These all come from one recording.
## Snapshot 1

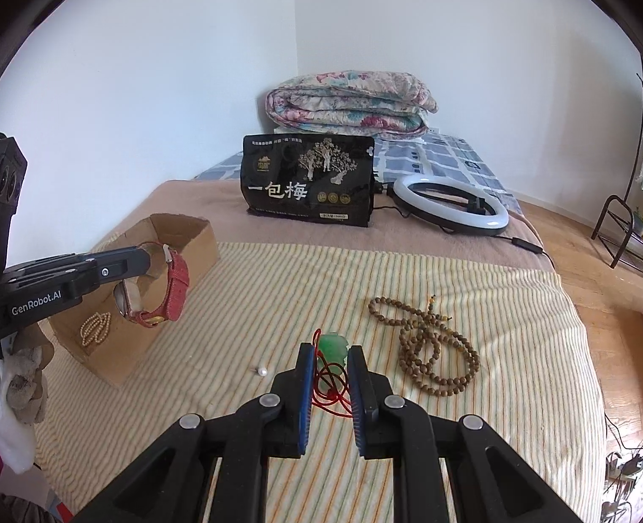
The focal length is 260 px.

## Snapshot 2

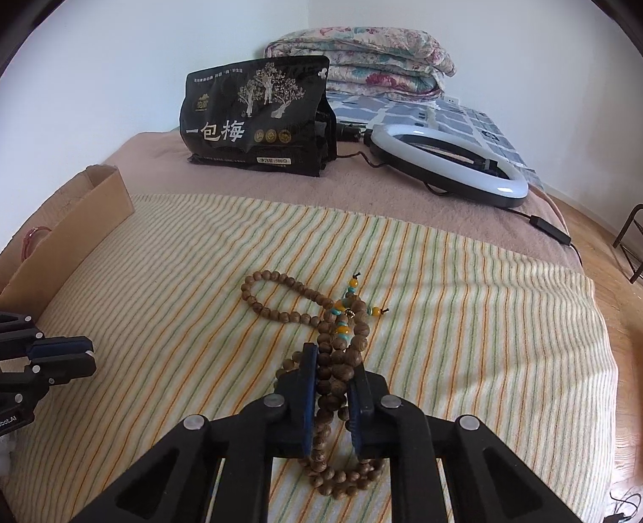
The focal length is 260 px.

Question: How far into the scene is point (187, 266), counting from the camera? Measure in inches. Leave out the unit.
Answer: 7.7

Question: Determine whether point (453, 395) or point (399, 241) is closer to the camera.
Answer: point (453, 395)

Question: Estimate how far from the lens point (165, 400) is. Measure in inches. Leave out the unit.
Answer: 4.7

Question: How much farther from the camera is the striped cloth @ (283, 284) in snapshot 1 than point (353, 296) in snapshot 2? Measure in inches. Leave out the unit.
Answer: 6.7

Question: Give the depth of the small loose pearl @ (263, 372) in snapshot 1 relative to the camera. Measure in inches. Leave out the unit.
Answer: 9.1

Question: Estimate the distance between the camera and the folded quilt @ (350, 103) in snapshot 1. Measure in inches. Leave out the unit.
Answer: 38.4

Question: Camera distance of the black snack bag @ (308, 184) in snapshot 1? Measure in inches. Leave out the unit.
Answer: 16.7

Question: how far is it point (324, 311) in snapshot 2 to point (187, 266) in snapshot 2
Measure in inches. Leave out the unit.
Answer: 4.8

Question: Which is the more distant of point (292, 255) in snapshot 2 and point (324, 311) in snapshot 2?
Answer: point (292, 255) in snapshot 2

